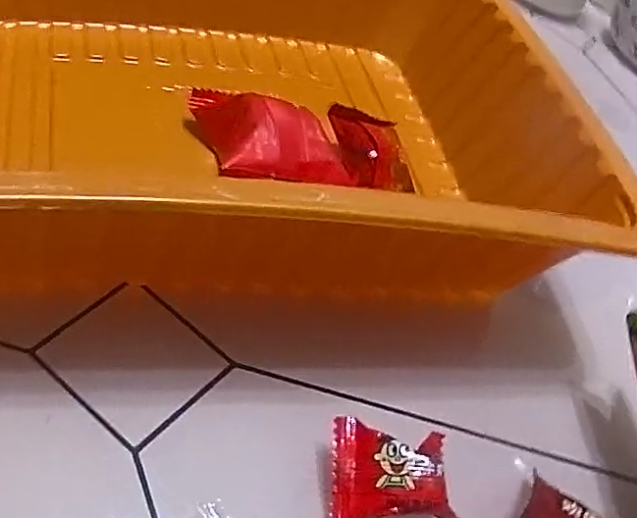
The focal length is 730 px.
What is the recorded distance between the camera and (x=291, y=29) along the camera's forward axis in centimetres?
35.8

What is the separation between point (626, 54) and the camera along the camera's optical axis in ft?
1.67

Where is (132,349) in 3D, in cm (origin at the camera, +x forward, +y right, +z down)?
(21.8, -5.7, 2.7)

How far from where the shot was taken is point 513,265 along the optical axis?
0.26 m

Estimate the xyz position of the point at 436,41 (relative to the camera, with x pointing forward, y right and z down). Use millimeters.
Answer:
(354, 61, -109)

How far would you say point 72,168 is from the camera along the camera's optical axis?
0.846 ft

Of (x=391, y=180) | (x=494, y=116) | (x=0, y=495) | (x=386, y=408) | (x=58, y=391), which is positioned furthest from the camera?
(x=494, y=116)

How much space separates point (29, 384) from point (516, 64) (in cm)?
23.6

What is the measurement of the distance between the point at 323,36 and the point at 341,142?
0.09 m

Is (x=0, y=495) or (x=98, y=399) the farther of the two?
(x=98, y=399)

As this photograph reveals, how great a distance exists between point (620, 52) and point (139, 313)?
0.45 metres

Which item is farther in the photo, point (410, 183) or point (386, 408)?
point (410, 183)

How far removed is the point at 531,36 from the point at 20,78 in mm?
220

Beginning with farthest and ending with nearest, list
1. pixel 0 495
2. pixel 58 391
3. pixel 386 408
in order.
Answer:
pixel 386 408, pixel 58 391, pixel 0 495

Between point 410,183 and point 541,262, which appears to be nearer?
point 541,262

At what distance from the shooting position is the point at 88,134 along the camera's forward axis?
10.72 inches

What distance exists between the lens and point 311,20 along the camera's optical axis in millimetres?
357

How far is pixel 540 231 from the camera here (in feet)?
0.69

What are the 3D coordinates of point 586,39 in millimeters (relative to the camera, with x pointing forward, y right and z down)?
(519, 208, -171)

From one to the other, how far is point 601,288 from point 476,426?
116 mm

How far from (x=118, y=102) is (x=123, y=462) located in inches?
6.28

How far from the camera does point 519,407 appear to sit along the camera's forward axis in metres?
0.26

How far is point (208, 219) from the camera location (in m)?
0.20
